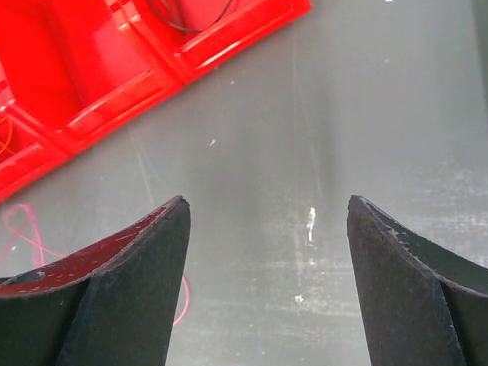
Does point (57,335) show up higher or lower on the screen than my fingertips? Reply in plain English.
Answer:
In the photo, point (57,335) appears lower than the fingertips.
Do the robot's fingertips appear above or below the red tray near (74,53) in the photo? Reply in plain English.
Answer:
In the photo, the robot's fingertips are below the red tray near (74,53).
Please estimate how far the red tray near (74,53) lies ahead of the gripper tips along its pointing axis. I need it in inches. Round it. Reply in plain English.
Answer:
Only counting the approach direction, the red tray near (74,53) is forward of the fingertip plane by 9 inches.
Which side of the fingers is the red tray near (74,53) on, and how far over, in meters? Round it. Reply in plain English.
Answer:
The horizontal offset in the image from the tool tip to the red tray near (74,53) is 0.20 meters left.
